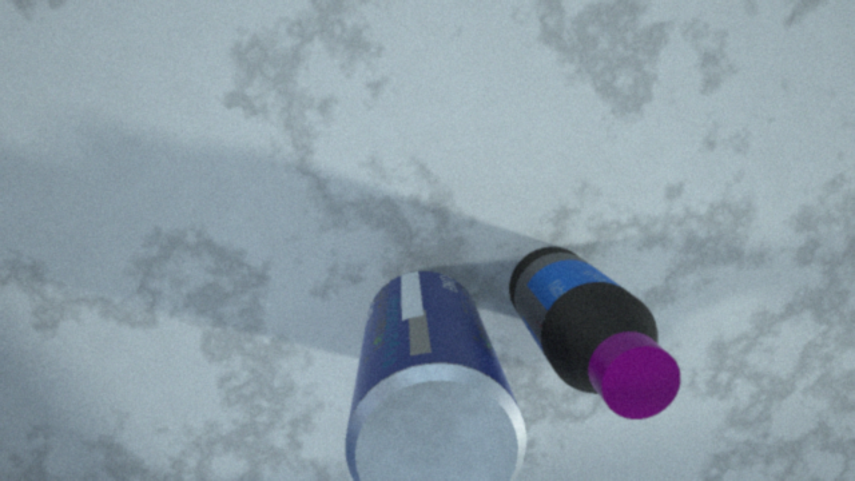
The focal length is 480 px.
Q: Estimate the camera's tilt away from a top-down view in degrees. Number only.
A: 13
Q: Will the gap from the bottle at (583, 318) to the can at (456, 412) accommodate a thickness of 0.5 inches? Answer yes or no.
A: yes
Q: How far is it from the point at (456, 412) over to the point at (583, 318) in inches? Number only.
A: 2.7
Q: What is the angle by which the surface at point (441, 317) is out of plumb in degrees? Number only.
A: 0
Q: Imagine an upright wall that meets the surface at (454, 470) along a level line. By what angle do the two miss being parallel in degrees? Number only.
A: 90
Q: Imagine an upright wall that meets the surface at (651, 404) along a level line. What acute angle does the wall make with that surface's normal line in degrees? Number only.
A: 0
